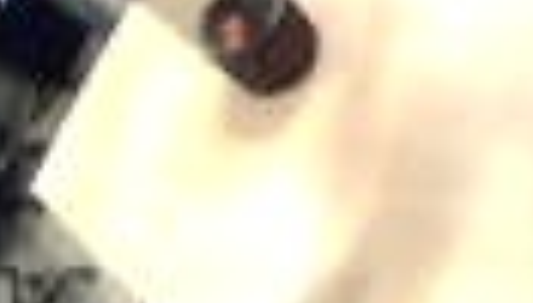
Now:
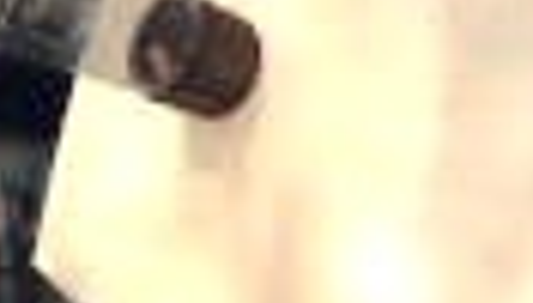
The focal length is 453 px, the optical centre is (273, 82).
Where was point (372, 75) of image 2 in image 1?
[411, 95]
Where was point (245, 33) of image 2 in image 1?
[308, 28]
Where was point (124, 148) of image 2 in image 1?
[159, 103]
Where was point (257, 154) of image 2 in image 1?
[291, 136]
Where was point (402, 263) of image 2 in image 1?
[404, 253]
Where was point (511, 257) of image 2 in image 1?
[496, 265]
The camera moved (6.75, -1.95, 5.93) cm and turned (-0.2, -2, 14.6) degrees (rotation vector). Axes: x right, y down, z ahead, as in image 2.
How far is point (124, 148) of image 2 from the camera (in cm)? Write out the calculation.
Same point in image 1: (159, 103)
Lens distortion: too large to triangulate
Estimated depth ~ 58.5 cm
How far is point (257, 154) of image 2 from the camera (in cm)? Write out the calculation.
Same point in image 1: (291, 136)
Lens distortion: small
Corrected for the turn = (291, 136) rotated by (0.2, 2, -14.6) degrees = (320, 126)
Shift in x = 320 - 257 = 63 px
Pixels from centre = 320 - 273 = 47 px
Depth = (focal length * move right - pixels from centre * move ahead) / shift = (453 * 6.75 - 47 * 5.93) / 63 = (3057.75 - 278.71) / 63 = 2779.04 / 63 = 44.1 cm
